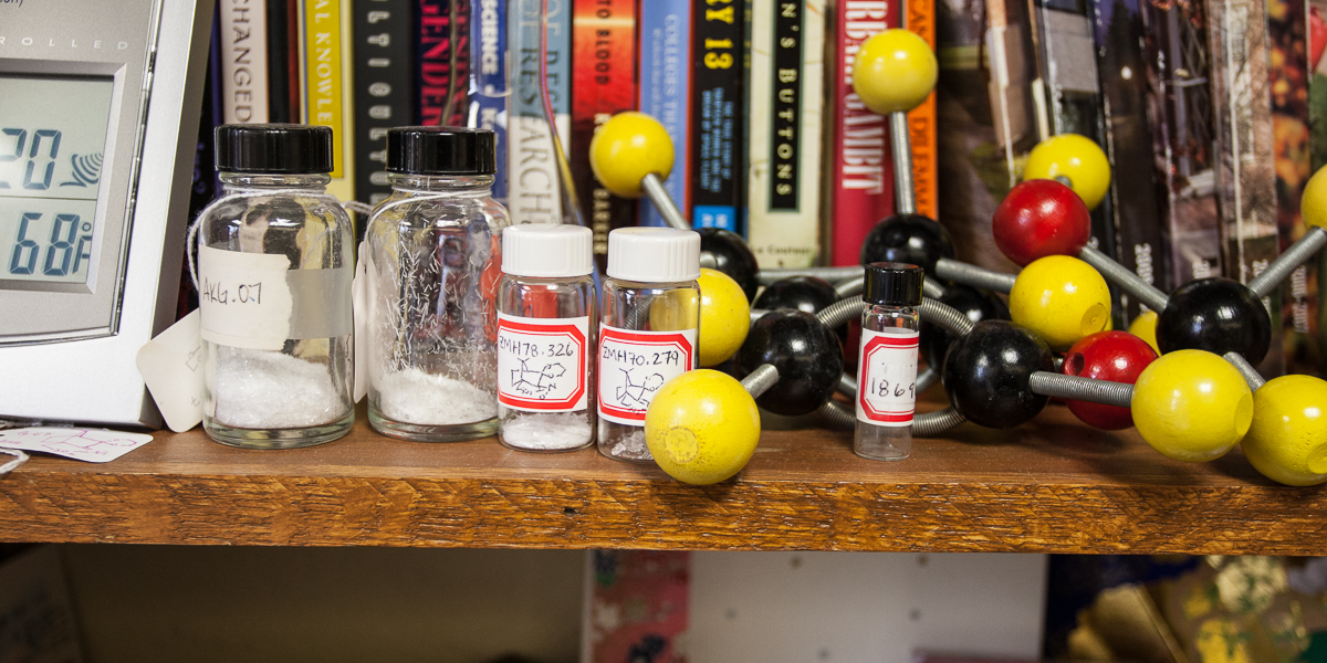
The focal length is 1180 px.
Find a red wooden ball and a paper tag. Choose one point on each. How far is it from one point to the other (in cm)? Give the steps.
Red wooden ball: pixel (1109, 367), depth ~ 32.7 cm
Paper tag: pixel (363, 317), depth ~ 35.2 cm
Gap in the image plane ~ 21.4 cm
Depth gap = 35.2 - 32.7 = 2.5 cm
Distance = sqrt(gap in the image plane**2 + depth gap**2) = sqrt(21.4**2 + 2.5**2) = 21.5 cm
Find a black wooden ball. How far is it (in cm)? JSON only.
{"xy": [995, 374], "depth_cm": 32.7}
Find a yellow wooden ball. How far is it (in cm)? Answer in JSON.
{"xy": [1192, 404], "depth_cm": 29.1}
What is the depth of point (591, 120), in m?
0.401
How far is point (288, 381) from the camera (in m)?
0.331
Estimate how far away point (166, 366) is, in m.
0.334
